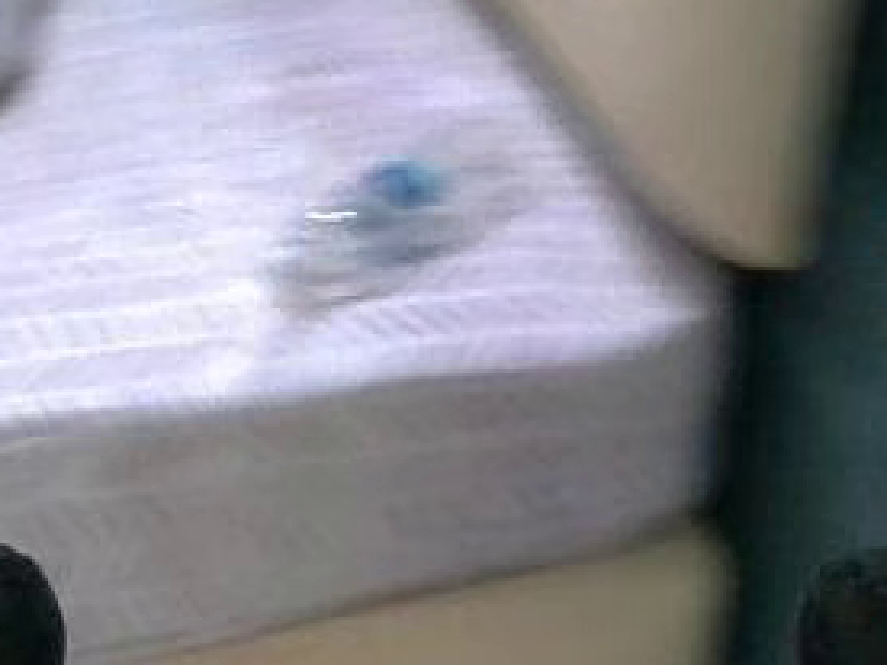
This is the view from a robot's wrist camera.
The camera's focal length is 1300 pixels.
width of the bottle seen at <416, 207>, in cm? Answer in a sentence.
The physical width of the bottle seen at <416, 207> comes out to 6.7 centimeters.
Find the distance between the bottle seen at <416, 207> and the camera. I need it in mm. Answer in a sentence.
Seen from the camera, the bottle seen at <416, 207> lies at a depth of 803 millimeters.
